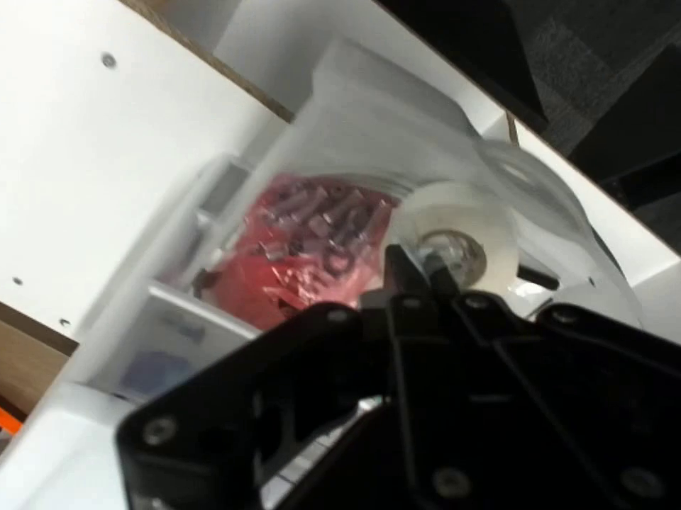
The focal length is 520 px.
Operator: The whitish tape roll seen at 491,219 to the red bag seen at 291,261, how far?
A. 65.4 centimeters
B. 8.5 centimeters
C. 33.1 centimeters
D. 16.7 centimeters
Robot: B
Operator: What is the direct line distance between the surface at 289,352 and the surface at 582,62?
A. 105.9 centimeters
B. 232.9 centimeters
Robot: A
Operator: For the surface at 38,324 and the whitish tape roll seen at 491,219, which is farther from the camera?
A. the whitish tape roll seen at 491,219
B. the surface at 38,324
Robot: B
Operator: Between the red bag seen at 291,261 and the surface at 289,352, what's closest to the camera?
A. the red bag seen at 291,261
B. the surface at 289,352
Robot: B
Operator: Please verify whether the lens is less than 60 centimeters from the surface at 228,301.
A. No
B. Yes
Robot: B
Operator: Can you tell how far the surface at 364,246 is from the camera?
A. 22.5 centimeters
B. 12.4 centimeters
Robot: A
